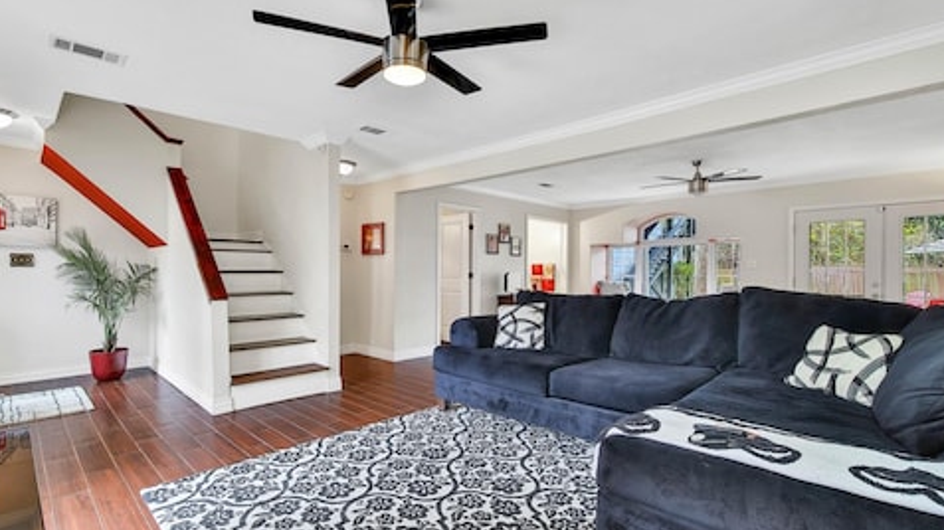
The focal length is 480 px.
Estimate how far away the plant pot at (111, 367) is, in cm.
453.1
